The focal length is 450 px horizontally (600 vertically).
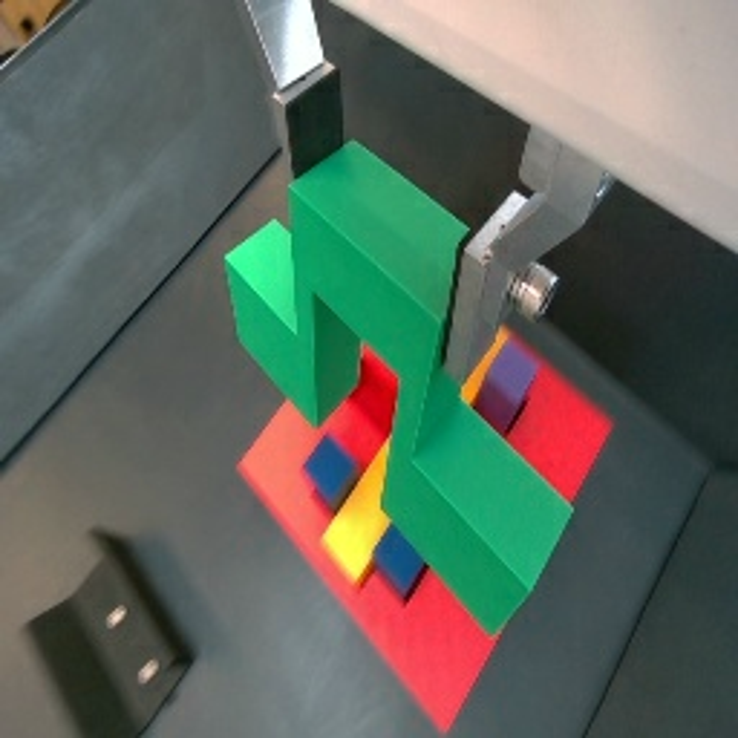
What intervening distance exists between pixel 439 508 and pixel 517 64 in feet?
0.397

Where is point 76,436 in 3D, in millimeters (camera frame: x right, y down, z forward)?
(-305, 55, 477)

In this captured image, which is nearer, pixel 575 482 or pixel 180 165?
pixel 575 482

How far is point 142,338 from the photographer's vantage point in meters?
0.507

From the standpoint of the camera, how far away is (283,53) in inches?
5.24

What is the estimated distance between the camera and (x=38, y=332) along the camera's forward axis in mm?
472

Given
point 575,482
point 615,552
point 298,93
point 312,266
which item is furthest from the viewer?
point 615,552

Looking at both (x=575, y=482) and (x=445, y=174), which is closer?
(x=575, y=482)

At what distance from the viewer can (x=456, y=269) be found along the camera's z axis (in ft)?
0.394

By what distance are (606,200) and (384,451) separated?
238mm

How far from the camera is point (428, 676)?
0.333 metres

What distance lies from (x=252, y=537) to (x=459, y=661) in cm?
20.6

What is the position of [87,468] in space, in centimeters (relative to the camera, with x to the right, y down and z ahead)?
(-28.5, 7.8, 46.5)

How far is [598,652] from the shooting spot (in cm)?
37.4

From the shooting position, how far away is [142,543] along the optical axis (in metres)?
0.437

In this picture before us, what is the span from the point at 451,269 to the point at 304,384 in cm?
9.4

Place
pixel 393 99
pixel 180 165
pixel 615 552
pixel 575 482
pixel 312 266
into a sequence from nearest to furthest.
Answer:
pixel 312 266
pixel 575 482
pixel 615 552
pixel 393 99
pixel 180 165

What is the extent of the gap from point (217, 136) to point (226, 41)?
3.30 inches

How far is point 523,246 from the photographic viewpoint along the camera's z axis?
4.02 inches

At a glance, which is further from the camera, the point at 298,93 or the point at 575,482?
the point at 575,482

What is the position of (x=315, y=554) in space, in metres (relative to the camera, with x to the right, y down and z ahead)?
(-0.037, 0.115, 0.368)

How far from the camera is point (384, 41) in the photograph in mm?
452

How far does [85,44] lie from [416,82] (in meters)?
0.349
